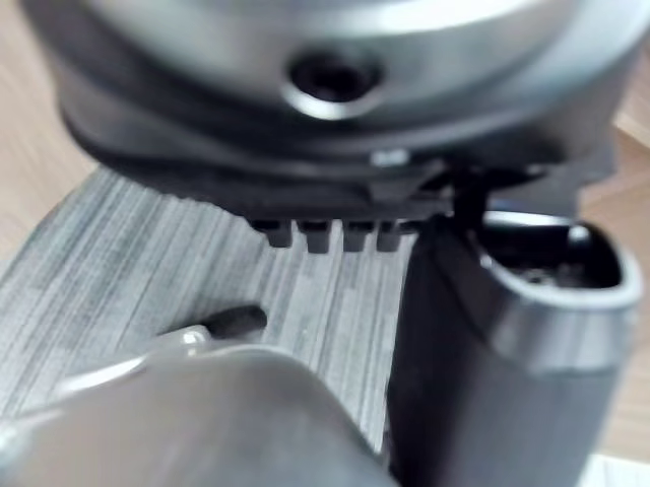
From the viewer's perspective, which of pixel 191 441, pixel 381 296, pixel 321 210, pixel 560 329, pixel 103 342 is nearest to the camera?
pixel 560 329

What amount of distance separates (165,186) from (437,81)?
0.059 m

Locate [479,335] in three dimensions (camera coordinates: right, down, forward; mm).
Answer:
(21, 10, 45)

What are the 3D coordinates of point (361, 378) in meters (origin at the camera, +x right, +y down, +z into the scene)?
(0.046, 0.234, 0.618)

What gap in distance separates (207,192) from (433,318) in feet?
0.174

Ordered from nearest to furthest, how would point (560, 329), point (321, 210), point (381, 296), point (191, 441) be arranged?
point (560, 329), point (321, 210), point (191, 441), point (381, 296)

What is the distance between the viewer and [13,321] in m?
0.448

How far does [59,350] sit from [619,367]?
63.5 centimetres

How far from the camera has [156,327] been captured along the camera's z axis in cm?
51.4

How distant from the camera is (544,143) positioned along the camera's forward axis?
5.0 cm

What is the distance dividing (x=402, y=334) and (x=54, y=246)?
645 millimetres

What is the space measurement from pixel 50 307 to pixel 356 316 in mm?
525

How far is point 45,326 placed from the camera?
461 millimetres

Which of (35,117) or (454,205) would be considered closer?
(454,205)

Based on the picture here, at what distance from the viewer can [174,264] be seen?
549 mm

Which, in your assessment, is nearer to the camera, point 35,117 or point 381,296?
point 35,117

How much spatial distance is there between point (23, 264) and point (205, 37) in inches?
25.10

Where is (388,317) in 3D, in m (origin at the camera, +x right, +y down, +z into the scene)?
(0.112, 0.120, 0.679)

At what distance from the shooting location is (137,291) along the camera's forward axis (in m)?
0.517

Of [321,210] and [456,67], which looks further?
[321,210]

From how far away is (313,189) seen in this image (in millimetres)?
59

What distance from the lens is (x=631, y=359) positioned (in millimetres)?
478

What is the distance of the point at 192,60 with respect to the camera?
1.91 inches
